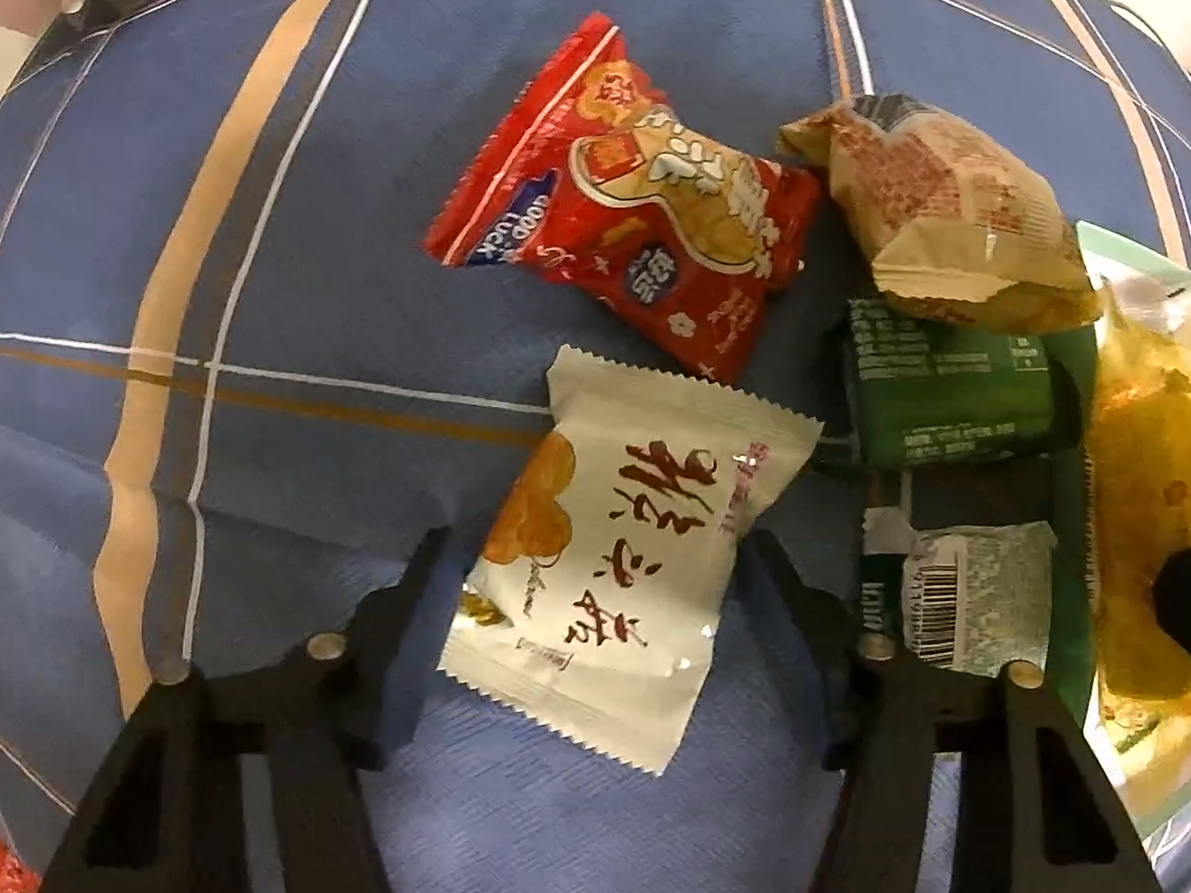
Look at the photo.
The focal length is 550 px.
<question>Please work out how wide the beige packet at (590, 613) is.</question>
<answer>51 millimetres</answer>
